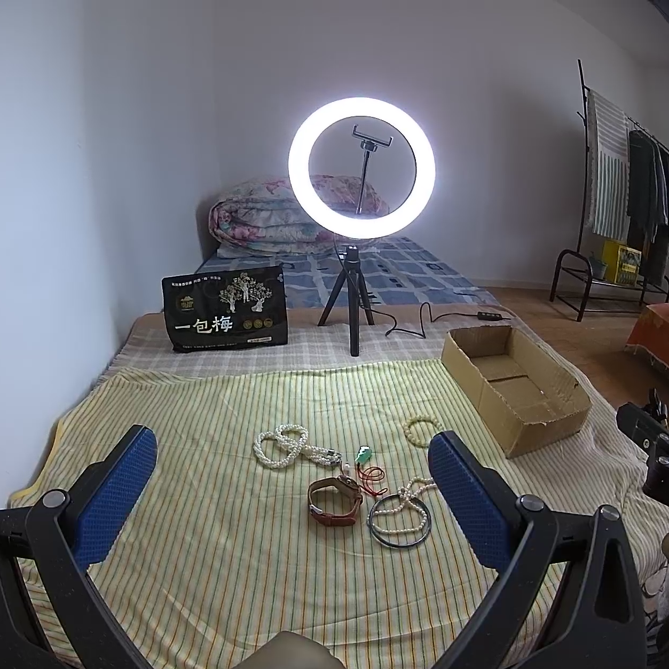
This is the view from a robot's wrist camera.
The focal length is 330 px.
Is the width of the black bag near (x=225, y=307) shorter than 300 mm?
Yes.
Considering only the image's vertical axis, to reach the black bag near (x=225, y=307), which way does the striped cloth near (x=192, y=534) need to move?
Up.
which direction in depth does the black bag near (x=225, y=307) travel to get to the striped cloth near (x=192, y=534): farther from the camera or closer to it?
Closer.
